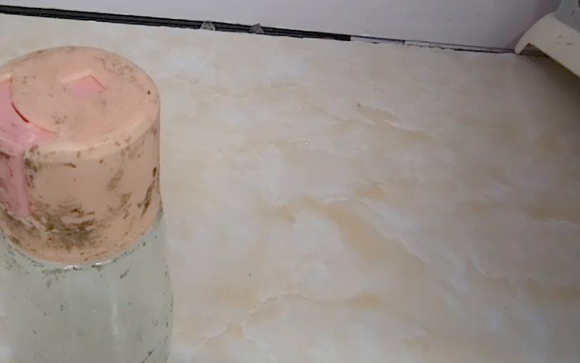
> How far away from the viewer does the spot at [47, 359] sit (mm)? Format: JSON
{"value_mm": 138}
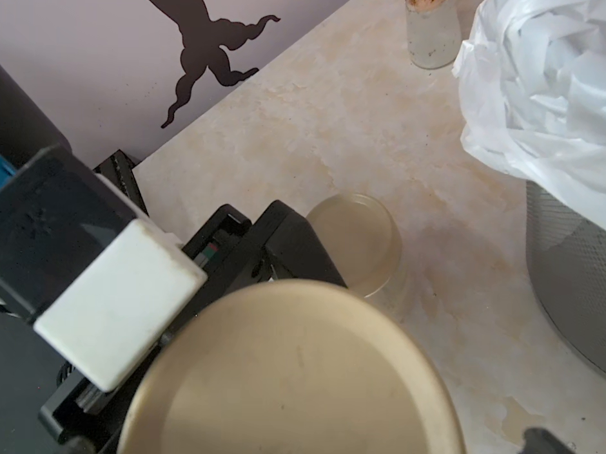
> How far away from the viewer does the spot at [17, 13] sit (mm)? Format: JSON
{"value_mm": 539}
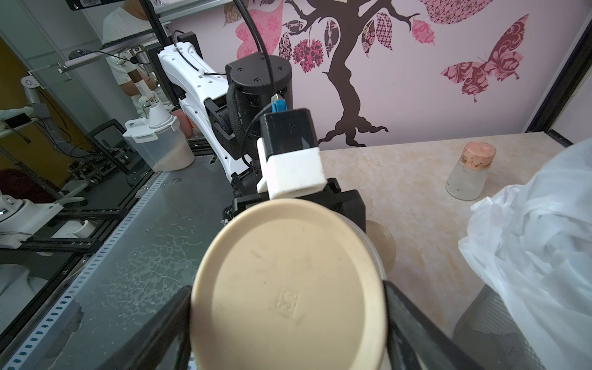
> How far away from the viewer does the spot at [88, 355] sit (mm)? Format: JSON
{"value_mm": 394}
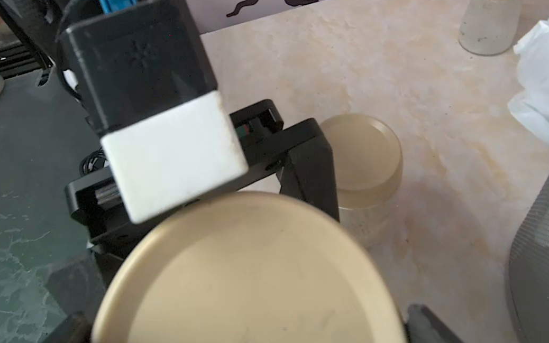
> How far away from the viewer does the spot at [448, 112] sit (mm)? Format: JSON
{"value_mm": 457}
